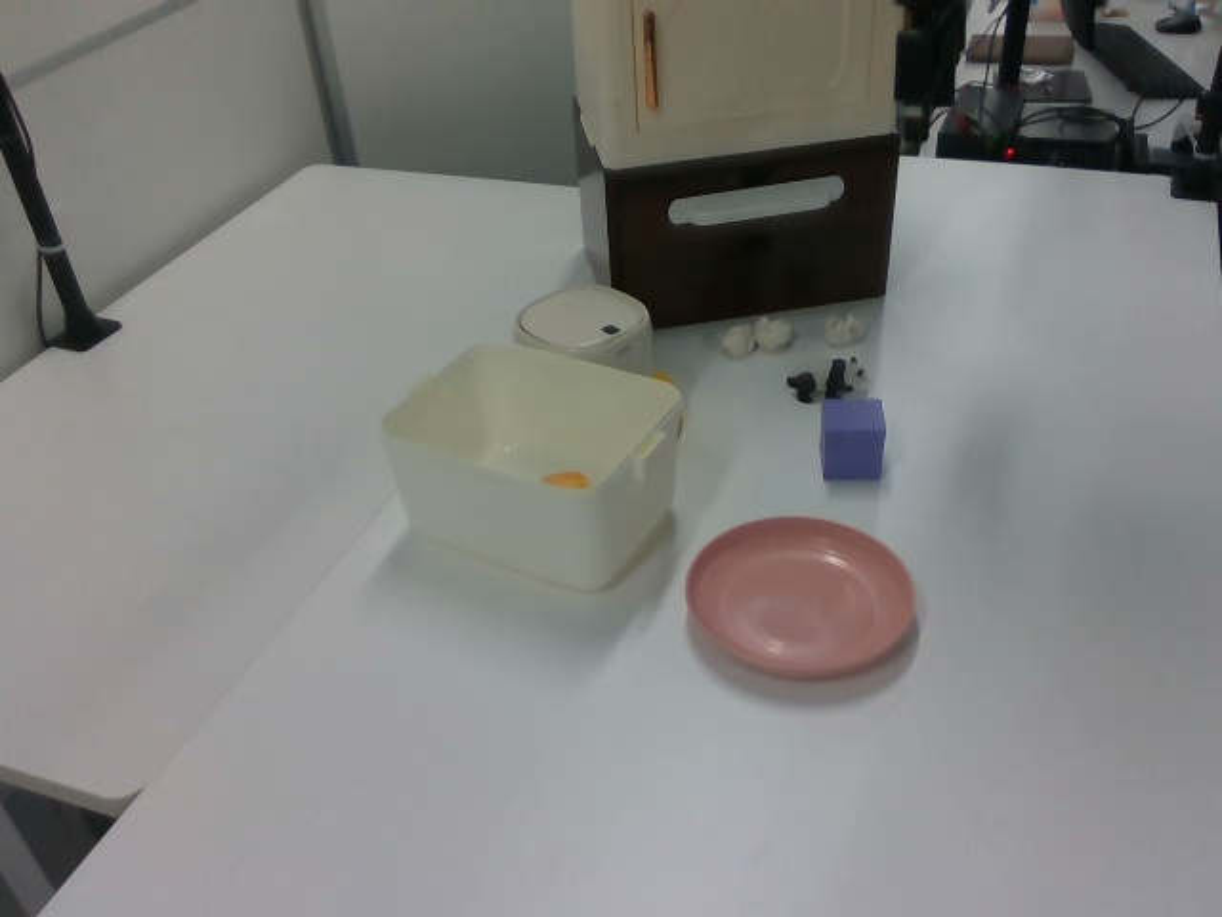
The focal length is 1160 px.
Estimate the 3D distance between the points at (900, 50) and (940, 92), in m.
0.136
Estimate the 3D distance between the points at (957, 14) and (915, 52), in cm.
12.7
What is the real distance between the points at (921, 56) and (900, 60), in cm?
1.9
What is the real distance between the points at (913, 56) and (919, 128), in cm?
7.1
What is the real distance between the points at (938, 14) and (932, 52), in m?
0.032
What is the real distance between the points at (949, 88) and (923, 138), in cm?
9.4
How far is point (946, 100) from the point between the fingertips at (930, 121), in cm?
4.3
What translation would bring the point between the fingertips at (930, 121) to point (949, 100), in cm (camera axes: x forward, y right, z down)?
2.3, 2.5, -2.7
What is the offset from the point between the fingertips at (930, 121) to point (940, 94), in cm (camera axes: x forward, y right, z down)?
2.5, 1.6, -3.3
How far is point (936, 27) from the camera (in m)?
1.032
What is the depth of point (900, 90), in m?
1.032
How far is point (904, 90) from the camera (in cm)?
103.3
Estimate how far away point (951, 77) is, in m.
1.120
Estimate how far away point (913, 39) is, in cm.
100.6
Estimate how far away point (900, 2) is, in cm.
103.0
